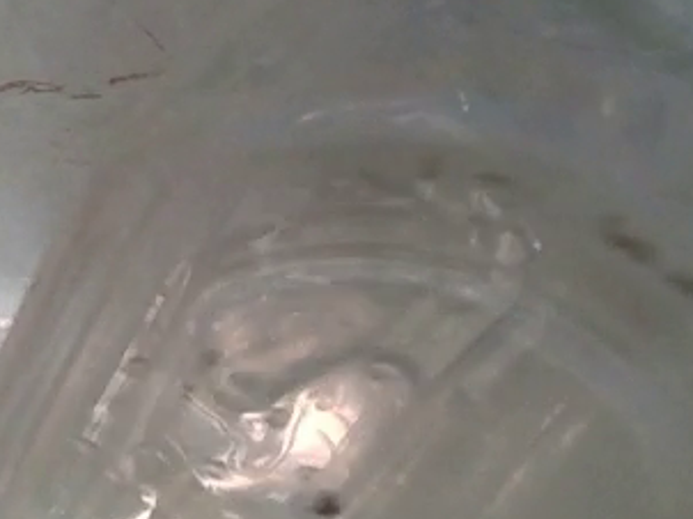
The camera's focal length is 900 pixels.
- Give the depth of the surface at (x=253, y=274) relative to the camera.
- 117 mm
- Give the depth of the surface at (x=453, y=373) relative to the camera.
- 116 mm
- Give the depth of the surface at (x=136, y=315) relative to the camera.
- 121 mm
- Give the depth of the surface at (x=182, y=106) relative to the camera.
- 113 mm
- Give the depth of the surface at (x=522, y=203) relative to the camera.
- 111 mm
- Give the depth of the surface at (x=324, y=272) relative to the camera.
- 115 mm
